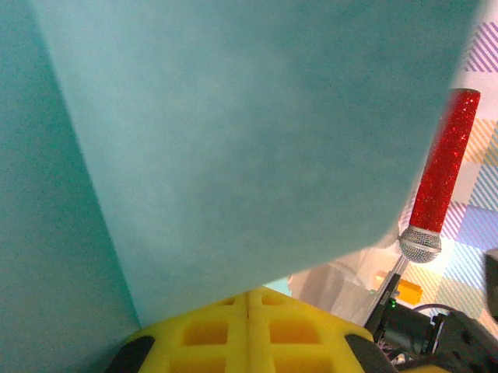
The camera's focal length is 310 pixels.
* **fingertip advance needed to reach the red glittery cylinder:** 298 millimeters
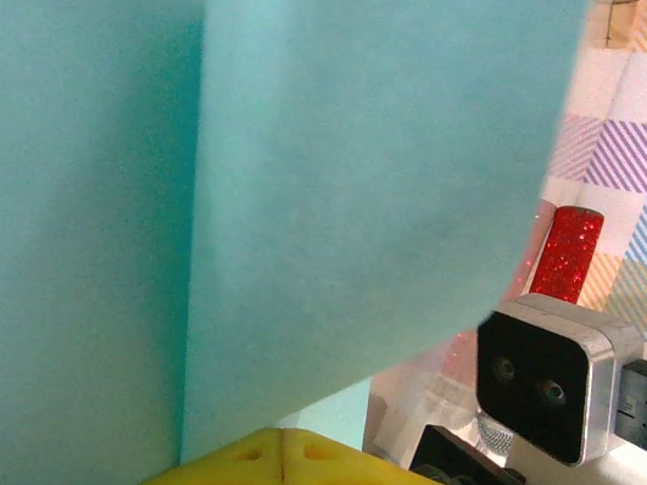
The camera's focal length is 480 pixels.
* **fingertip advance needed to reach the red glittery cylinder near (570, 245):** 320 millimeters
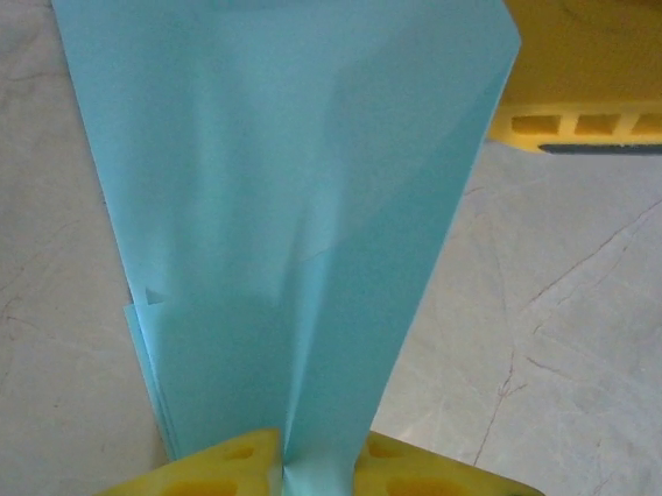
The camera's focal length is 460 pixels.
* **fingertip advance needed to reach the creased light turquoise-blue paper plane:** 44 millimeters
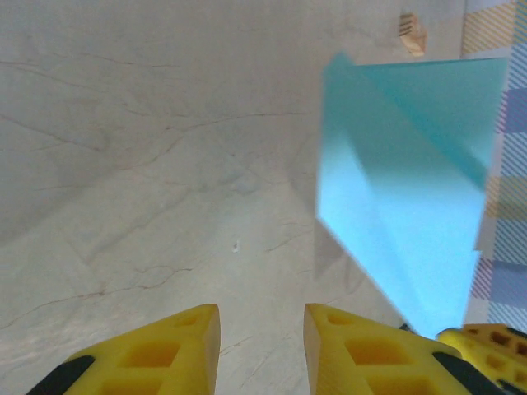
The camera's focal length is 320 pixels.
* **fingertip advance needed to reach the light turquoise paper plane:** 92 millimeters
